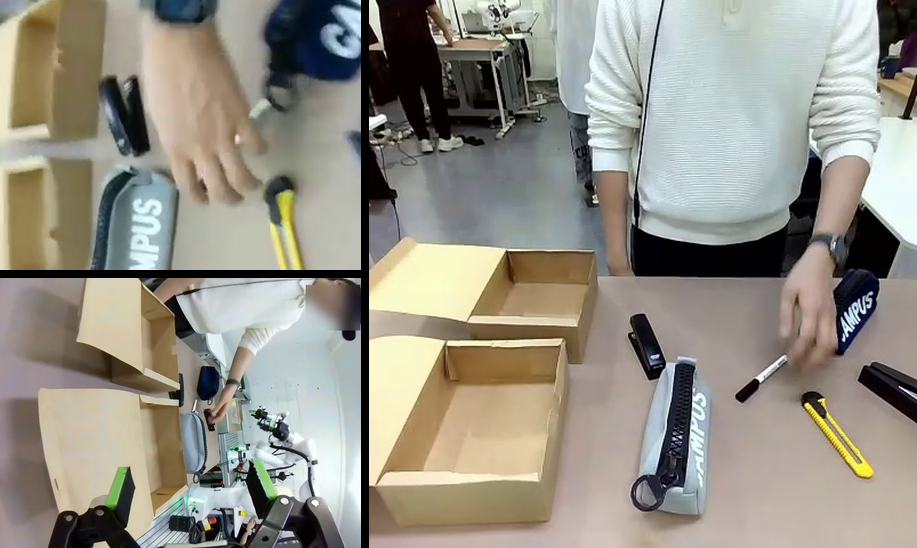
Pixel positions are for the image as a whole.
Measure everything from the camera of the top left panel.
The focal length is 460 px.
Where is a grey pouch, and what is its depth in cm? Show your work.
Location: (135, 246)
Opposite edges: (97, 246), (172, 253)
Span in pixels = sqrt((172 - 97)**2 + (253 - 246)**2) = 75 px
True span ~ 9.8 cm
Depth = focal length * true span / span in pixels = 460 * 9.8 / 75 = 60.1 cm
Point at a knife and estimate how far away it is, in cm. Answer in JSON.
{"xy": [289, 254], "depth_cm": 46.1}
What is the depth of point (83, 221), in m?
0.737
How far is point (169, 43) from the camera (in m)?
0.361
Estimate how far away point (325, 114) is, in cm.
43.8
